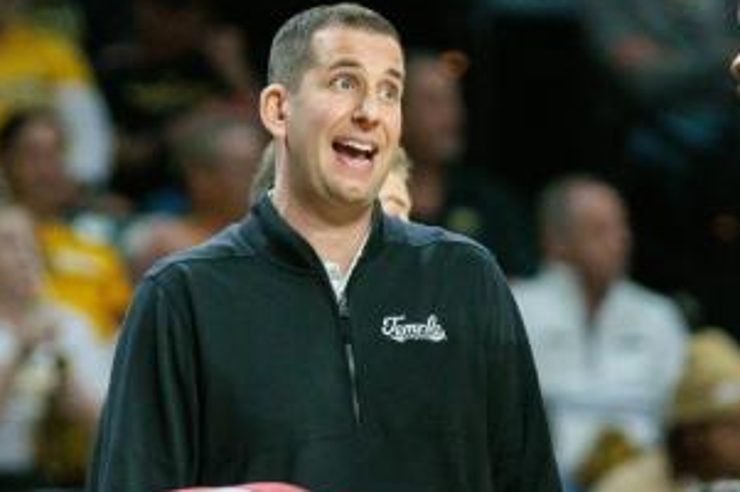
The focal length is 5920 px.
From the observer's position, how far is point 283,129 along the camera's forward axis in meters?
11.0

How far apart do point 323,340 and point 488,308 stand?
385mm

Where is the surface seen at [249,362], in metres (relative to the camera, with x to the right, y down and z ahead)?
(-0.22, 0.21, 10.64)

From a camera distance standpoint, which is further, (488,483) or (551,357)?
(551,357)

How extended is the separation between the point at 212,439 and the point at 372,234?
59cm

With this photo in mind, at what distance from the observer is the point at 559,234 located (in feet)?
63.7

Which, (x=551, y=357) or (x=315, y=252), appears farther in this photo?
(x=551, y=357)

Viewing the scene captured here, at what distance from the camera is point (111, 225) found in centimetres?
1920

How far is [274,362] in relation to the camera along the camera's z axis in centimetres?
1065

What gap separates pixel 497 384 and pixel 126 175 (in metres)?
9.89

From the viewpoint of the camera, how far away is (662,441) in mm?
18800

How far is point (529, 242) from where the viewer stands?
799 inches

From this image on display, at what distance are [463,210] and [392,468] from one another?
9316mm

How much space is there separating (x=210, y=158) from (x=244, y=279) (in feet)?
24.3

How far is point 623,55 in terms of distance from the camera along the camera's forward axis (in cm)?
2183

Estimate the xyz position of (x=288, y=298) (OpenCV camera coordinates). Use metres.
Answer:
(-0.15, 0.10, 10.82)

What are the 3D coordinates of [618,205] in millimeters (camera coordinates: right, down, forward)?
(822, -134, 19604)

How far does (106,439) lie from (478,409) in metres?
0.68

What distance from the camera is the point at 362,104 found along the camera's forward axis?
10.9 m

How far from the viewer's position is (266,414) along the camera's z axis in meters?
10.6
